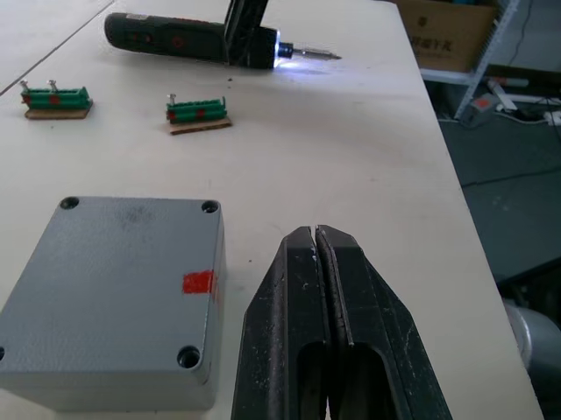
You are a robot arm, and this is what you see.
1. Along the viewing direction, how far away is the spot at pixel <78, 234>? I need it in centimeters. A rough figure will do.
It's 14 centimeters away.
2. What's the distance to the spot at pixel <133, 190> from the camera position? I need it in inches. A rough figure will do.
Close to 9 inches.
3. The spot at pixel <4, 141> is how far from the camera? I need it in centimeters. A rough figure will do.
Looks like 26 centimeters.
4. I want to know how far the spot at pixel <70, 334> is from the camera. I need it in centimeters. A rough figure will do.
It's 12 centimeters away.
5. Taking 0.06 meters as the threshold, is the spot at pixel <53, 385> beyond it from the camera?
yep
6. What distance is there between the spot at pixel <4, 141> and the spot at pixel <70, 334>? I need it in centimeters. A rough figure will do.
22 centimeters or so.
